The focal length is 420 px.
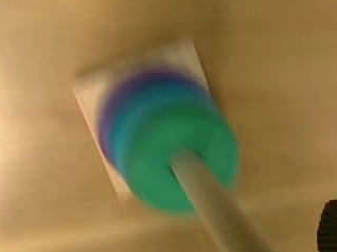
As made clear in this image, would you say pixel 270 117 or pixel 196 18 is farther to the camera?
pixel 270 117

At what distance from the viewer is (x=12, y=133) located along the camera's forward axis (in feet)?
0.90

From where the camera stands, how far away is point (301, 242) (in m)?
0.35

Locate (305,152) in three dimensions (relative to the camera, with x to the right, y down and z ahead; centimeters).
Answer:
(10.4, 1.9, 33.1)

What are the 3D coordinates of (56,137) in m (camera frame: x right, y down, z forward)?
(-0.077, 0.008, 0.283)

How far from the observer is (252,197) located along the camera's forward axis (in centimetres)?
33.2

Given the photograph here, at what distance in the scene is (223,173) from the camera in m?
0.21

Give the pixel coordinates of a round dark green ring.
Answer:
(156, 159)

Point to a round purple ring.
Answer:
[109, 117]

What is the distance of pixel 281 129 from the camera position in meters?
0.32

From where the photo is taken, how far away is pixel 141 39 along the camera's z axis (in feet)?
0.90

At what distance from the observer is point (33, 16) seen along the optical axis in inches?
10.04

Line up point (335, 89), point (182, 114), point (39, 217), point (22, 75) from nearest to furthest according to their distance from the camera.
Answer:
point (182, 114), point (22, 75), point (39, 217), point (335, 89)

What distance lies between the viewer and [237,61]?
0.971 ft

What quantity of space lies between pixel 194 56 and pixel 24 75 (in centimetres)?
11.6

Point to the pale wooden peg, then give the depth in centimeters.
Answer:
[232, 224], 14.3 centimeters

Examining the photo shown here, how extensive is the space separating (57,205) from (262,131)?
0.522 feet

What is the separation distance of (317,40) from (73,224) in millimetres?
222

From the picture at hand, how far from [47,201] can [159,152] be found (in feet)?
0.44

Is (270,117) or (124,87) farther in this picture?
(270,117)
